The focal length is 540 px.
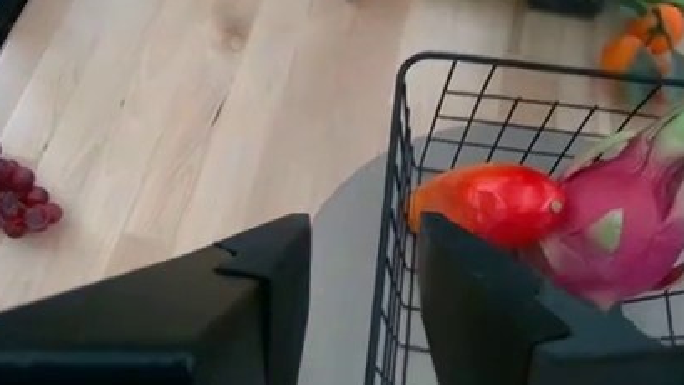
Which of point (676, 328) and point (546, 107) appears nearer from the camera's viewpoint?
point (676, 328)

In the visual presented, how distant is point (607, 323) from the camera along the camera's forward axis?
6.8 centimetres

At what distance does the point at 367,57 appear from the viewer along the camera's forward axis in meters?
0.507

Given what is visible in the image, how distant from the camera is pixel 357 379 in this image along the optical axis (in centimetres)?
39.5

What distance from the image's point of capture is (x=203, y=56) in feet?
1.645

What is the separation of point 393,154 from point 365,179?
5.85 inches

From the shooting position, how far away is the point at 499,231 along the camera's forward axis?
0.357 meters

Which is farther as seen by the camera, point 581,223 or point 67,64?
point 67,64

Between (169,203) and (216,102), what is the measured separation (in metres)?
0.104

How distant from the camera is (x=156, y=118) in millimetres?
473

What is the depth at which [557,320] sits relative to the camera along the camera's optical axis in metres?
0.068

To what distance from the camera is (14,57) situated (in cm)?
49.4

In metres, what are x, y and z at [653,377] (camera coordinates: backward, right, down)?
(-0.044, 0.024, 0.014)

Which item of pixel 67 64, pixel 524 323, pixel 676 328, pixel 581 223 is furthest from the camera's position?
pixel 67 64

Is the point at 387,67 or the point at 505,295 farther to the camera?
the point at 387,67

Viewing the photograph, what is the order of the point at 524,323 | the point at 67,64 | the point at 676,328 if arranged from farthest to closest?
the point at 67,64 > the point at 676,328 > the point at 524,323

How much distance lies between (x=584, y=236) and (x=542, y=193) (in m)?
0.036

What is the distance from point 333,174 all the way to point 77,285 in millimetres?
223

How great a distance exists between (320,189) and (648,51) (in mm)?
303

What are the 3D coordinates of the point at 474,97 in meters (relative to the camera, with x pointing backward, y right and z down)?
(-0.492, 0.117, -0.086)

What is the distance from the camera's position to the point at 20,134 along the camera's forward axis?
460 mm

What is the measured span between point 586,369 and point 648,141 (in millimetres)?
343

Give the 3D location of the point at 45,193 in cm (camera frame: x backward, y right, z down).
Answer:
(-42.5, -24.5, 0.1)
